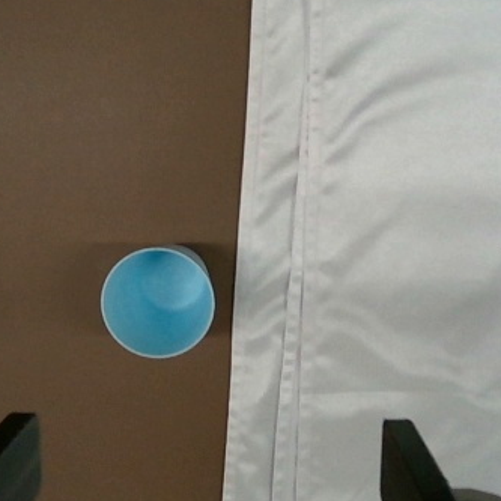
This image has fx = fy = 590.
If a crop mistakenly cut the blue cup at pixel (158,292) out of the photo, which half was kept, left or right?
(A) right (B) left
A
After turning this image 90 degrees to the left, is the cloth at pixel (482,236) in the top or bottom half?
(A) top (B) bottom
A
